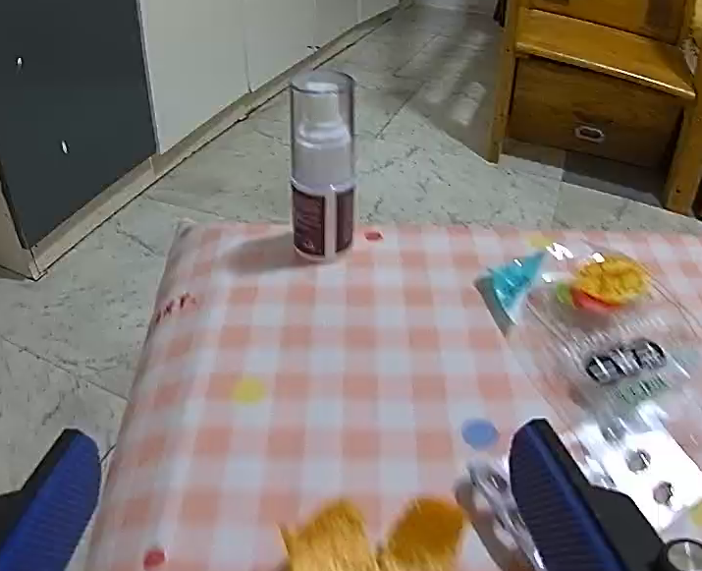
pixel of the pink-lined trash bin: No pink-lined trash bin in this image
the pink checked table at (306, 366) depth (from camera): 26.2cm
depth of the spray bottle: 28.8cm
